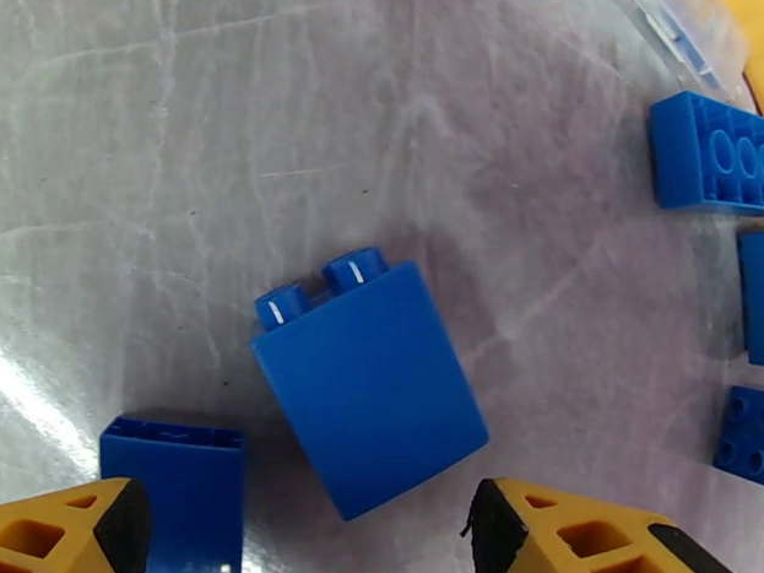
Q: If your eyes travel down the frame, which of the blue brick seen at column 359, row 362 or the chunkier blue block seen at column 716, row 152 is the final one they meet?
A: the blue brick
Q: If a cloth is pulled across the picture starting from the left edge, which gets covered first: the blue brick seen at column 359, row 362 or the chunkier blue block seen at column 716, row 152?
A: the blue brick
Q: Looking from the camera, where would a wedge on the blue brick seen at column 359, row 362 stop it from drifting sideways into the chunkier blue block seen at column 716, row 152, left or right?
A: right
